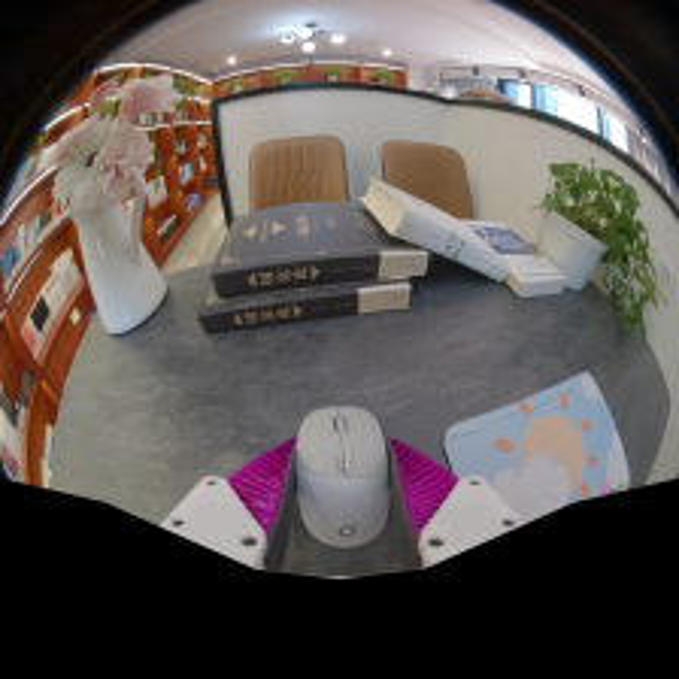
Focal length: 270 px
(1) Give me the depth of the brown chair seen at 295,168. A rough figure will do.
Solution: 92 centimeters.
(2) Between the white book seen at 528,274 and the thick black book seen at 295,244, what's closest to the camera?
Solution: The thick black book.
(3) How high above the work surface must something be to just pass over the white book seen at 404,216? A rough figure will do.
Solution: 11 centimeters.
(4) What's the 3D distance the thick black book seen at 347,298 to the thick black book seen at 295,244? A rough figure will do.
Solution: 8 centimeters.
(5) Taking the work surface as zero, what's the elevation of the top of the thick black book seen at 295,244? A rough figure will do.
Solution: 7 centimeters.
